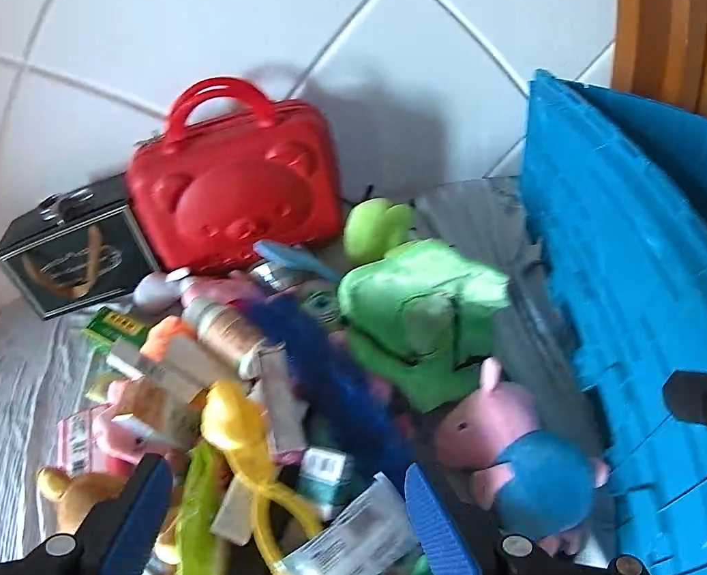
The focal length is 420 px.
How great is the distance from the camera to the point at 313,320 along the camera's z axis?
0.421 meters

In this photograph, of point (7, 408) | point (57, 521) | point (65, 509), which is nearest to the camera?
point (65, 509)

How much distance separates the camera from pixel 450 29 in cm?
60.4

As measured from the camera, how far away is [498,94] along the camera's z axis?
705 millimetres

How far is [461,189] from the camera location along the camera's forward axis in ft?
2.586

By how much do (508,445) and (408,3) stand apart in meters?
0.635

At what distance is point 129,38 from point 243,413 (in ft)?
1.826

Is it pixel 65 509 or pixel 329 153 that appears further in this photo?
pixel 329 153

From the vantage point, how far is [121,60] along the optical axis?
0.496 metres

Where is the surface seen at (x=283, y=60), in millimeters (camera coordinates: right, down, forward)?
(-93, -359, 582)

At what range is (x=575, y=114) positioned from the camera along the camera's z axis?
1.241ft

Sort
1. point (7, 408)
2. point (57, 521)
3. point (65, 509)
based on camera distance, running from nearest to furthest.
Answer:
point (65, 509) → point (57, 521) → point (7, 408)

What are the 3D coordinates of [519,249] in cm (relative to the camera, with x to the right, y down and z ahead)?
(27.1, -6.7, 64.5)

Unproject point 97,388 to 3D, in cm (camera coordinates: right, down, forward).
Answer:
(-35.3, 13.2, 49.0)

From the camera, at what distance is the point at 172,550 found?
267 millimetres

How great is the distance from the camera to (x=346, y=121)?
2.232 feet

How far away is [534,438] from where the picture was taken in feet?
1.177

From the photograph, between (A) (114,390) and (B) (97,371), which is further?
(B) (97,371)

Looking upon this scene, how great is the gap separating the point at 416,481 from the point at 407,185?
74.5cm

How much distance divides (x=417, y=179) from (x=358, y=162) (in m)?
0.126

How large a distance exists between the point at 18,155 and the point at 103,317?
336 mm

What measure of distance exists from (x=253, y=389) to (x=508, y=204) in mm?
599

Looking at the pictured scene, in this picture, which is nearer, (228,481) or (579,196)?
(228,481)
